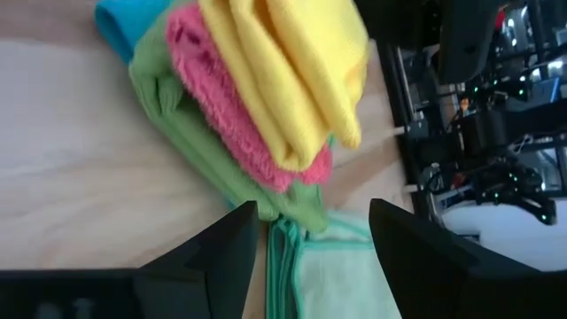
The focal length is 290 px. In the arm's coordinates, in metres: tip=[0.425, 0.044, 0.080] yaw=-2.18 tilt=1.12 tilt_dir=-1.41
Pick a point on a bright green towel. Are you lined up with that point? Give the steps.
Bright green towel: pixel (190, 133)
Going straight down, the gripper lands at: (181, 225)
Error right in the picture: about -0.013 m (as if seen from straight overhead; perspective puts the point's pixel right of the landing spot)
Error up in the picture: about 0.045 m
Picture right, in the arm's axes = (cos(yaw), sin(yaw)) = (cos(-2.18), sin(-2.18)) = (-0.572, -0.820)
Picture up, in the arm's axes = (-sin(yaw), cos(yaw)) = (0.820, -0.572)
Move = error right * picture right + error up * picture up = -0.013 * (-0.572, -0.820) + 0.045 * (0.820, -0.572) = (0.044, -0.015) m
Target = tip + move = (0.425, 0.044) + (0.044, -0.015) = (0.469, 0.029) m
Length of the move = sqrt(0.044^2 + (-0.015)^2) = 0.046 m
Lined up (within 0.02 m)? 0.046 >= 0.02, so no
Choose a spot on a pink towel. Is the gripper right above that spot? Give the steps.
Pink towel: pixel (232, 115)
Going straight down, the gripper lands at: (181, 225)
Error right in the picture: about -0.014 m (as if seen from straight overhead; perspective puts the point's pixel right of the landing spot)
Error up in the picture: about 0.045 m
Picture right, in the arm's axes = (cos(yaw), sin(yaw)) = (cos(-2.18), sin(-2.18)) = (-0.572, -0.820)
Picture up, in the arm's axes = (-sin(yaw), cos(yaw)) = (0.820, -0.572)
Move = error right * picture right + error up * picture up = -0.014 * (-0.572, -0.820) + 0.045 * (0.820, -0.572) = (0.045, -0.014) m
Target = tip + move = (0.425, 0.044) + (0.045, -0.014) = (0.470, 0.030) m
Length of the move = sqrt(0.045^2 + (-0.014)^2) = 0.047 m
Lined up (within 0.02 m)? 0.047 >= 0.02, so no
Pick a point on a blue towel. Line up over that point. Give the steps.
Blue towel: pixel (124, 19)
Going straight down, the gripper lands at: (181, 225)
Error right in the picture: about -0.053 m
Error up in the picture: about 0.090 m
Picture right, in the arm's axes = (cos(yaw), sin(yaw)) = (cos(-2.18), sin(-2.18)) = (-0.572, -0.820)
Picture up, in the arm's axes = (-sin(yaw), cos(yaw)) = (0.820, -0.572)
Move = error right * picture right + error up * picture up = -0.053 * (-0.572, -0.820) + 0.090 * (0.820, -0.572) = (0.104, -0.008) m
Target = tip + move = (0.425, 0.044) + (0.104, -0.008) = (0.529, 0.036) m
Length of the move = sqrt(0.104^2 + (-0.008)^2) = 0.104 m
Lined up before moving (within 0.02 m)? 0.104 >= 0.02, so no
